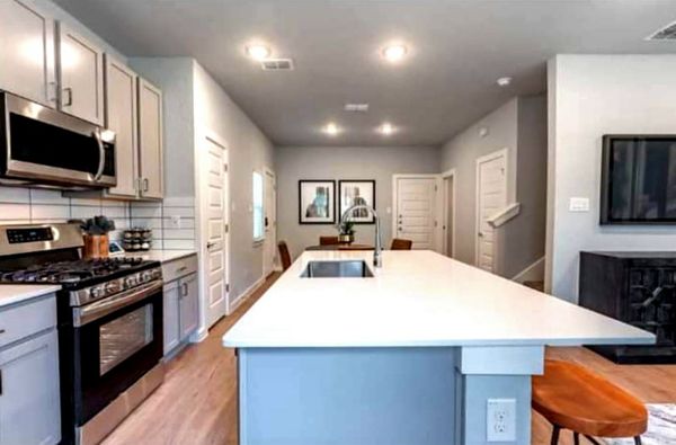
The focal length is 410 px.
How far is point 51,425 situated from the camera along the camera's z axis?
5.74 ft

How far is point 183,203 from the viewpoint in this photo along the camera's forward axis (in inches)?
140

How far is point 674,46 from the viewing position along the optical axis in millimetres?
3385

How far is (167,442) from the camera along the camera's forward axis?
80.5 inches

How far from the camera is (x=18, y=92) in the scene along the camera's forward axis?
2.00 meters

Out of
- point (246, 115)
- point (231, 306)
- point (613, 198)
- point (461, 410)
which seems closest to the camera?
point (461, 410)

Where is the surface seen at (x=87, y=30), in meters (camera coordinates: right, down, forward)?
(-1.86, -1.42, 3.01)

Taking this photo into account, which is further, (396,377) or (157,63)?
(157,63)

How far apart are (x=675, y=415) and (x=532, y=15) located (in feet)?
8.69

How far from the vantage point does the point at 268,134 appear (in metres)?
7.02

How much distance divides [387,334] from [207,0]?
2.49 meters

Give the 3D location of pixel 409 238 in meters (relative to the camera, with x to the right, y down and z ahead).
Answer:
(1.49, 0.33, 8.45)

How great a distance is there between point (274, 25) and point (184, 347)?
105 inches

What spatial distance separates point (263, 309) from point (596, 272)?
3.10 metres

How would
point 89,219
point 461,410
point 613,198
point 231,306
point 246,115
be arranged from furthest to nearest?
point 246,115 > point 231,306 > point 613,198 > point 89,219 > point 461,410

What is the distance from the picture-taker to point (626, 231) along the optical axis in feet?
11.8

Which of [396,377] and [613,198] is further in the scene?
[613,198]

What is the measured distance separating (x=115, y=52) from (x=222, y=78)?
969 mm

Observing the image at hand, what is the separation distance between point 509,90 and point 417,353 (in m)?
4.19

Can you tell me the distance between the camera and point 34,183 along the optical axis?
219 centimetres

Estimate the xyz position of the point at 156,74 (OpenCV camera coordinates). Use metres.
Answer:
(-1.61, -1.30, 3.58)

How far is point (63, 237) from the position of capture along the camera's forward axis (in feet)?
8.46

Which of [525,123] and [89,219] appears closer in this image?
[89,219]
